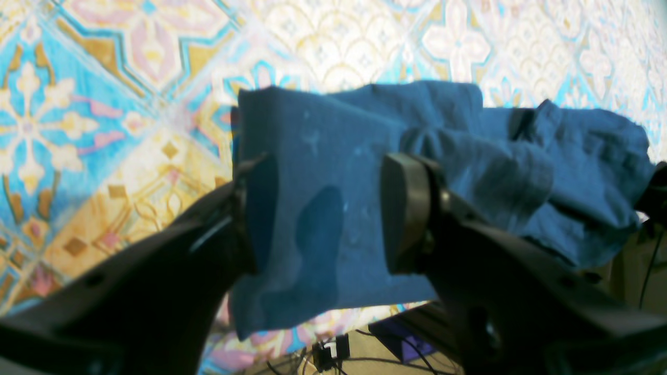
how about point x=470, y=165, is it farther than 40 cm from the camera No
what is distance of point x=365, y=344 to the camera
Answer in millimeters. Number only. 963
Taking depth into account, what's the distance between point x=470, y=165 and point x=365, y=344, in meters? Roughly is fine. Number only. 0.93
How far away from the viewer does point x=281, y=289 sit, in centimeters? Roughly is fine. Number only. 17
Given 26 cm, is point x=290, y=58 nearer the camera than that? Yes
